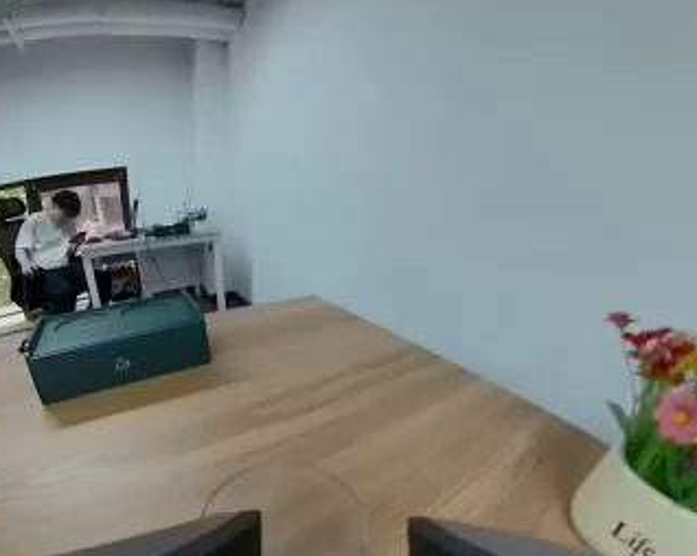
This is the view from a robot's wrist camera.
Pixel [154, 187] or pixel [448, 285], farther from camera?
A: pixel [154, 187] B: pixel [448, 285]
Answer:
A: pixel [154, 187]
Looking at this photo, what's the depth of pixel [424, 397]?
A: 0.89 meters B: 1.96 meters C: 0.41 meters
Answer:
C: 0.41 meters
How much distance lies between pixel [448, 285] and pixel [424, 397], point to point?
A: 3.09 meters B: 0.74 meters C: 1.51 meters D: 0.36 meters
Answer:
B: 0.74 meters
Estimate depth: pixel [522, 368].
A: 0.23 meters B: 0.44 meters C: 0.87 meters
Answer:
C: 0.87 meters
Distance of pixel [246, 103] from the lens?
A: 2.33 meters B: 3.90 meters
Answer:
A: 2.33 meters
